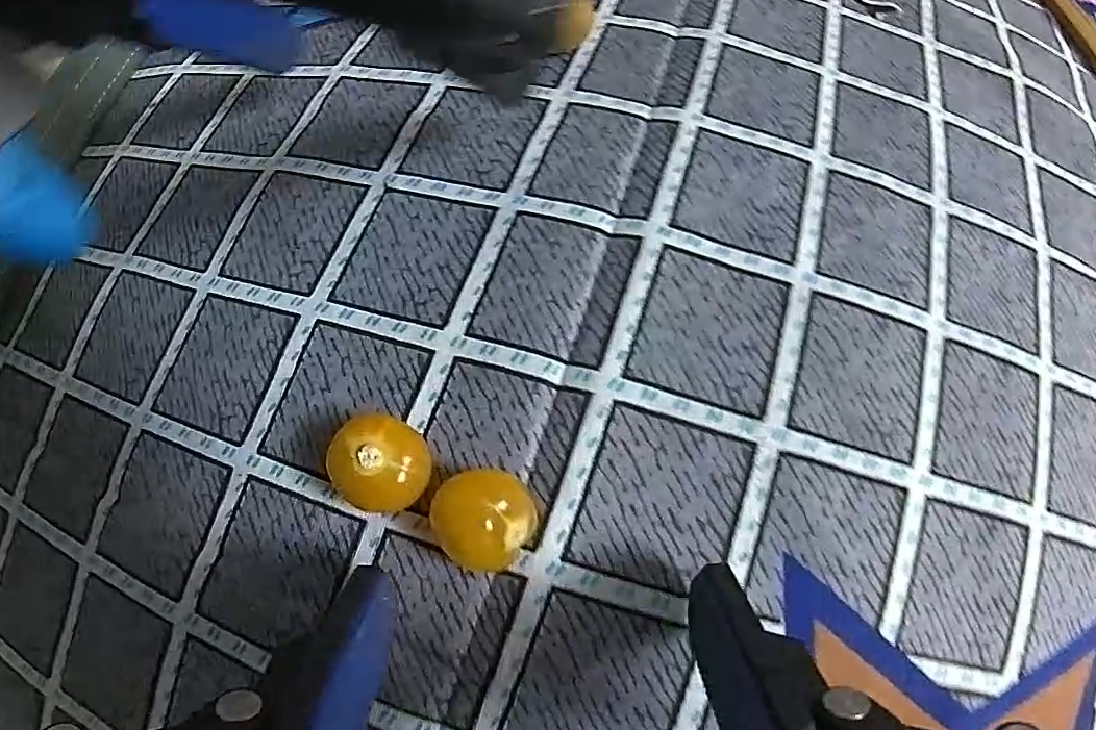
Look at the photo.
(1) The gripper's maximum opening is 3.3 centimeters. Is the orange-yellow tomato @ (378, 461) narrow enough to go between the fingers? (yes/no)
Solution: yes
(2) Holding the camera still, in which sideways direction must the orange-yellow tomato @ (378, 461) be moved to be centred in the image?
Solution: right
